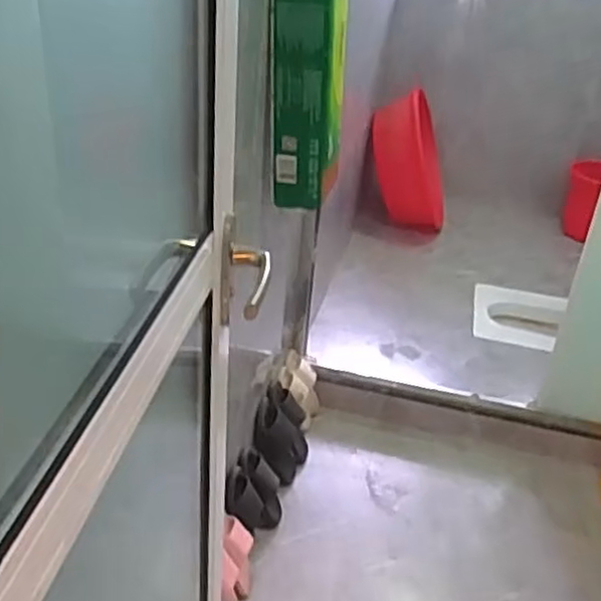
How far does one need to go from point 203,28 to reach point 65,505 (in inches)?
18.61

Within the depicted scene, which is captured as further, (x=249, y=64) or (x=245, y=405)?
(x=245, y=405)

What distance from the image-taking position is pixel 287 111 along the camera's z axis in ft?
4.65

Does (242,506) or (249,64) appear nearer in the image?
(249,64)

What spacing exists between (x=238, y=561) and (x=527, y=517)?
2.906 feet

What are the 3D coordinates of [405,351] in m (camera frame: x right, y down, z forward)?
(0.366, 0.178, 2.523)

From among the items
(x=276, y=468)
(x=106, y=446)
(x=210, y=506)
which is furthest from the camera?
(x=276, y=468)

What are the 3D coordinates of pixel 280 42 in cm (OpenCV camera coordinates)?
(-3.7, -48.0, 135.3)

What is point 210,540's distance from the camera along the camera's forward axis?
1.08m

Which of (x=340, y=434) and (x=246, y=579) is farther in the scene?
(x=340, y=434)

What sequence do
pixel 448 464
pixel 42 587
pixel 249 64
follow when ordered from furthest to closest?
pixel 448 464, pixel 249 64, pixel 42 587

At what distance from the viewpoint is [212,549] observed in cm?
110.3

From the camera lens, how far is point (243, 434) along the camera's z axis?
1.81m

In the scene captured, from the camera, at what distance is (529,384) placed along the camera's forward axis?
2479mm

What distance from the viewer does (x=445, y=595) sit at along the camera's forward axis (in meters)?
1.73

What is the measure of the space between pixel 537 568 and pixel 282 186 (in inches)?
50.45

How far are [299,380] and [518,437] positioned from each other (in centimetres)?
67.9

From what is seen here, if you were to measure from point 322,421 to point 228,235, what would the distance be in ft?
5.04

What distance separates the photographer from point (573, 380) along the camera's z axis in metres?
2.14

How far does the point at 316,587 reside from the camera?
1.74 meters

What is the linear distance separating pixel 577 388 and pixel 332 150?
1130 millimetres

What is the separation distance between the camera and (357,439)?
2304 millimetres

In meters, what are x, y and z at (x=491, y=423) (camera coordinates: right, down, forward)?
(0.589, 0.380, 2.227)
